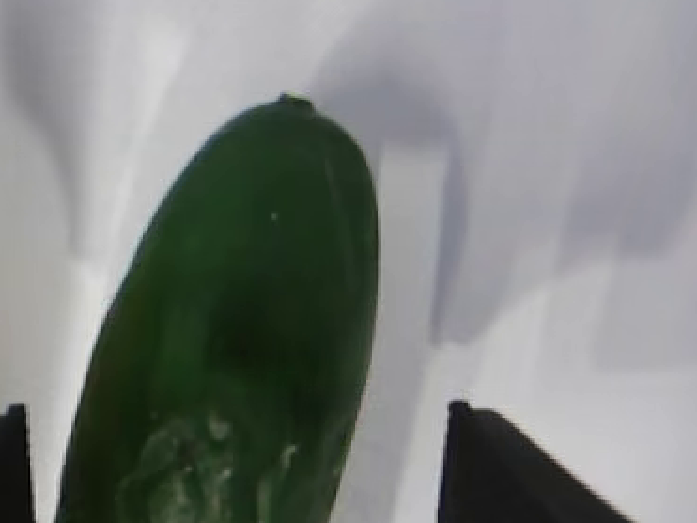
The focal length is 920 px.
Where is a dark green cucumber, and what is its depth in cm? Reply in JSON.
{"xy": [224, 384], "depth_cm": 12.7}
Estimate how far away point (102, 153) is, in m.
0.162
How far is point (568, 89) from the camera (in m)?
0.143
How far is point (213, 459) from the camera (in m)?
0.128
